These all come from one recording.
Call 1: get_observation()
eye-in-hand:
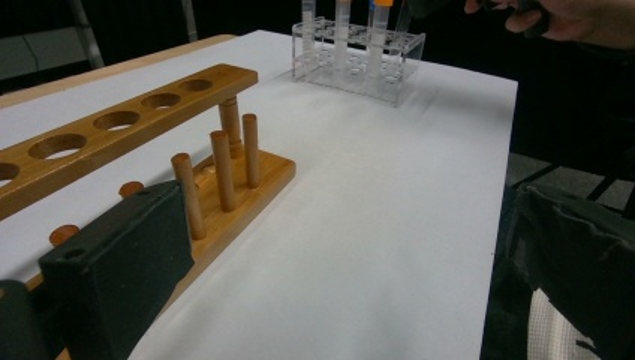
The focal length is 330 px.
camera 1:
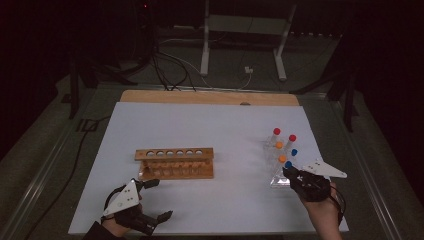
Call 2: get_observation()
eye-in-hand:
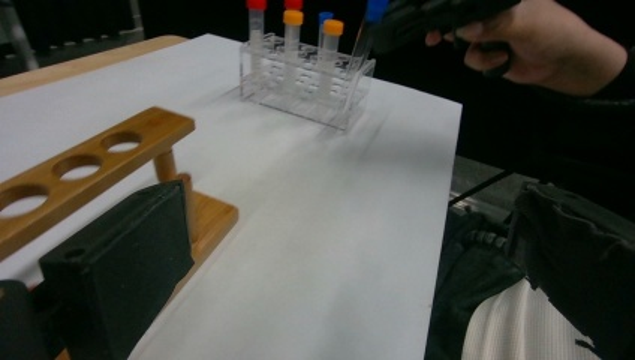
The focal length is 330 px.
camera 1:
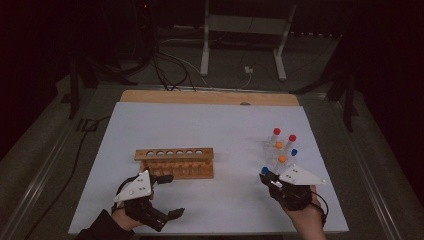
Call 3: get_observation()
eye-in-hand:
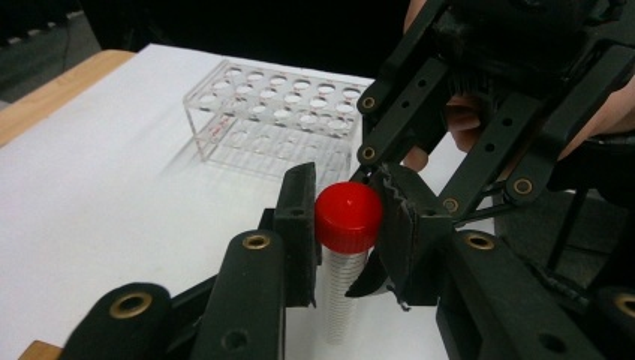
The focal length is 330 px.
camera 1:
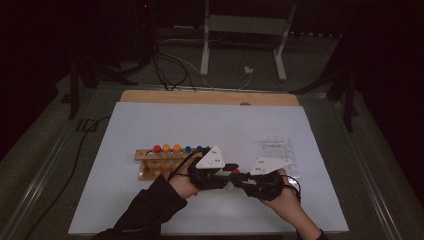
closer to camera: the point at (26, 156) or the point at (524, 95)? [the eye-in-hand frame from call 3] the point at (524, 95)
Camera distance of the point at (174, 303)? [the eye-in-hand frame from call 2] 20.8 cm
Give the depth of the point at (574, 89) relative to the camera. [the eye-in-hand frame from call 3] 10.0 cm
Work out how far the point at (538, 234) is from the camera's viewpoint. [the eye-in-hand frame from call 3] 101.2 cm
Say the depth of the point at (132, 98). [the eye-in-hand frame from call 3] 40.9 cm
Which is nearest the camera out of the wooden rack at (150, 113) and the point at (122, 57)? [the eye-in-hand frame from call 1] the wooden rack at (150, 113)
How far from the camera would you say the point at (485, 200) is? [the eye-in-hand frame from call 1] 26.7 cm
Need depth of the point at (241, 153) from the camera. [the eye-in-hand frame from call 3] 33.7 cm
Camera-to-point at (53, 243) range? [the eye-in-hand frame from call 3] 26.5 cm
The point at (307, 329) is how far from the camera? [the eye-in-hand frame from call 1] 17.4 cm
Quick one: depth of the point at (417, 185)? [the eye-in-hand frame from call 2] 34.2 cm
